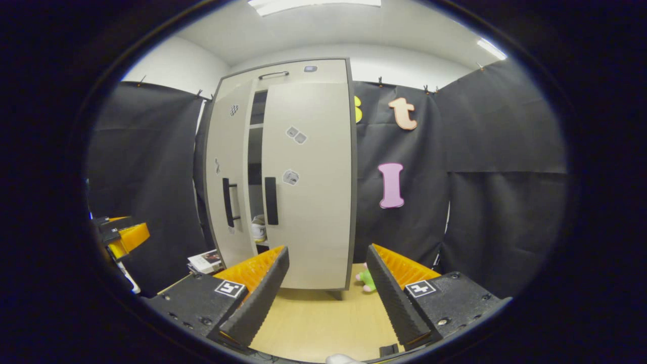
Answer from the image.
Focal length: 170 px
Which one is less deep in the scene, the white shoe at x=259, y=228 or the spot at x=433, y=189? white shoe at x=259, y=228
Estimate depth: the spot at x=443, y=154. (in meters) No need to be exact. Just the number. 0.93
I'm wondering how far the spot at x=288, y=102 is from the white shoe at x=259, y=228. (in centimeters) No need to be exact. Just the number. 48
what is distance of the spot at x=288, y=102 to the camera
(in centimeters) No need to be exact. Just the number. 42
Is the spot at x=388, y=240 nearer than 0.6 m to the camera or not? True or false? false
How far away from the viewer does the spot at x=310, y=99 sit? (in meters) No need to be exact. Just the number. 0.42
